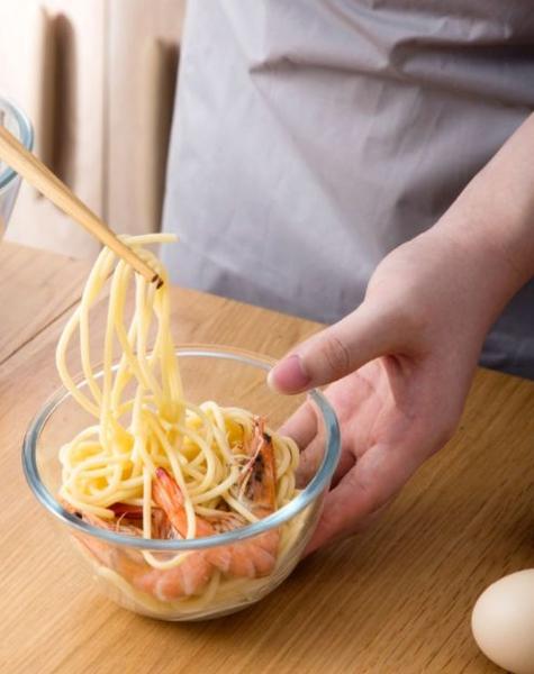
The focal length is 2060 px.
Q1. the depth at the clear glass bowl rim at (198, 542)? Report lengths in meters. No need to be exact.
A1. around 0.92 meters

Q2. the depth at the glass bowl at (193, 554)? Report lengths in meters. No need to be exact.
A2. around 0.93 meters

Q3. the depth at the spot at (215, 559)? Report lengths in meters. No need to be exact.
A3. around 0.93 meters

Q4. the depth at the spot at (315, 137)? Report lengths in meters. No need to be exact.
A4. around 1.23 meters

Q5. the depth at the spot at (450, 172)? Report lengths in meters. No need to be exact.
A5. around 1.20 meters

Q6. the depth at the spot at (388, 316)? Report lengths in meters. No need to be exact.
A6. around 0.99 meters

